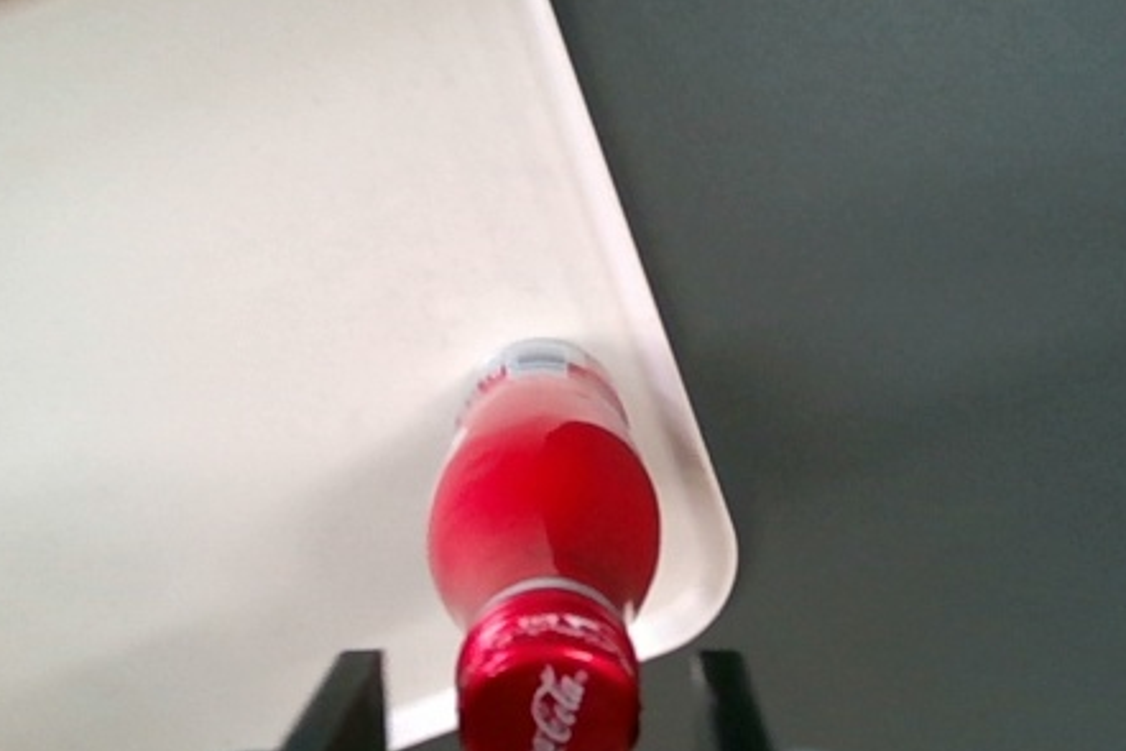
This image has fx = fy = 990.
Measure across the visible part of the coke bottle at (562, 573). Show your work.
Actual span ≈ 4.5 cm
Edge pixels: (432, 573), (654, 573)
Span in pixels = 654 - 432 = 222 px
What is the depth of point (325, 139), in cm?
30.3
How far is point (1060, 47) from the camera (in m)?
0.317
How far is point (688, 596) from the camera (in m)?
0.336
